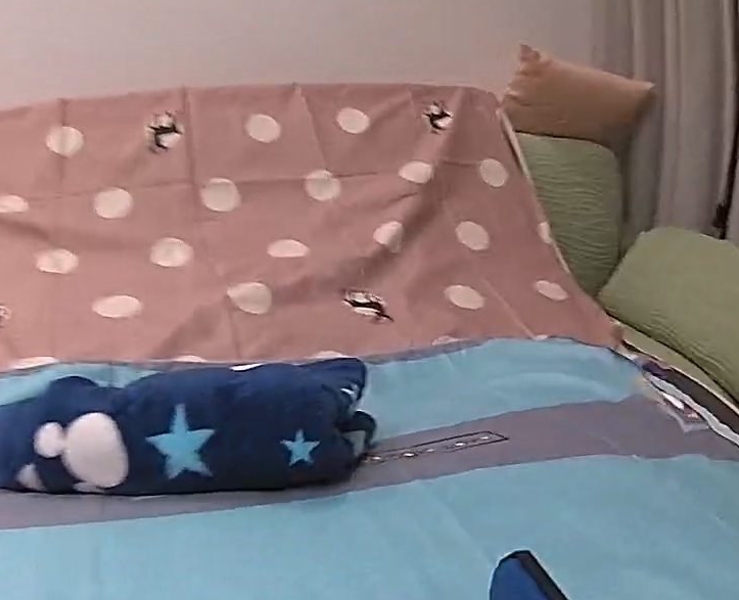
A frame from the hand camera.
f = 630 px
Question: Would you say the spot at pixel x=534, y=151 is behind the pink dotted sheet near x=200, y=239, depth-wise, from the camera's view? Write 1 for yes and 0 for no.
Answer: 1

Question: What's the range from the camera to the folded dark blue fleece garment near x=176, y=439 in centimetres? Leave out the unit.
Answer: 45.2

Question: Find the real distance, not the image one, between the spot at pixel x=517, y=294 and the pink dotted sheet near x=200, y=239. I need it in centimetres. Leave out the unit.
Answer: 58.3

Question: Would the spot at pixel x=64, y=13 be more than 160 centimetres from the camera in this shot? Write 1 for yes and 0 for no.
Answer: 0

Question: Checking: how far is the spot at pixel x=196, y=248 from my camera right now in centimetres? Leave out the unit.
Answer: 104.7

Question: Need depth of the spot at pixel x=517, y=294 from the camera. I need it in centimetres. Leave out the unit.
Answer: 115.9

